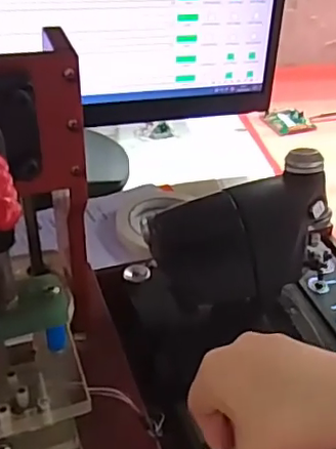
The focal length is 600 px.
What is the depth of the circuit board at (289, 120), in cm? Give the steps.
Edge pixels: (263, 118), (315, 127)
Physical span: about 7.2 cm
Apparent span = sqrt((315 - 263)^2 + (127 - 118)^2) = 53 px
Depth = focal length * physical span / apparent span = 600 * 7.2 / 53 = 81.5 cm
